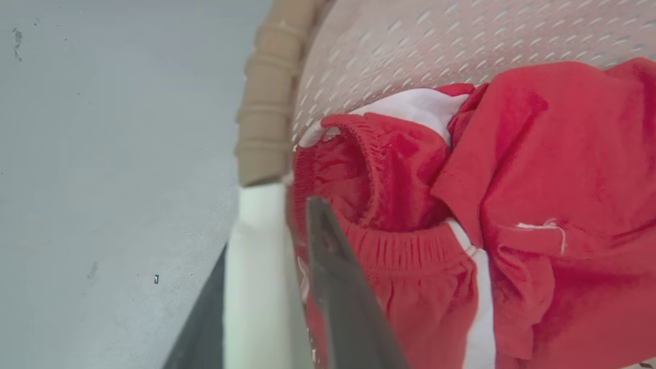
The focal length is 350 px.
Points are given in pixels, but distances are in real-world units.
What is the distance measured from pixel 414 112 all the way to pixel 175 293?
236 millimetres

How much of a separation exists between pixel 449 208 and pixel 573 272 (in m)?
0.103

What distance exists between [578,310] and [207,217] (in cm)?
28.0

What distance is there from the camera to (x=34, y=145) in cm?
33.0

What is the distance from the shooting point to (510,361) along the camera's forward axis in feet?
0.801

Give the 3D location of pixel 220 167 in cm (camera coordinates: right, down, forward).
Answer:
(-10.0, -1.6, 32.3)

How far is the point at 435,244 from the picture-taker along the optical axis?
0.183 m

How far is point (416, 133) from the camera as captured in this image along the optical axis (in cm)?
21.5

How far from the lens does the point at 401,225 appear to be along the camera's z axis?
19.3cm

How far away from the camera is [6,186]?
1.065 ft

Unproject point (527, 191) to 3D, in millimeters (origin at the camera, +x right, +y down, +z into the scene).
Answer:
(115, 4, 212)

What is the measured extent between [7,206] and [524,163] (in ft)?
1.488

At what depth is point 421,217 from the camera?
198mm

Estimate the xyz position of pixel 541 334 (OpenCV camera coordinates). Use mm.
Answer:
(139, 98, 237)

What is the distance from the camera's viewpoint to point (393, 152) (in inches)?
8.04

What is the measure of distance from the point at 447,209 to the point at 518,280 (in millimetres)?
62

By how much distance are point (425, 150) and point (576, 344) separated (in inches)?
6.37

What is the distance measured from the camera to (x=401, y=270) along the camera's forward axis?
0.577ft
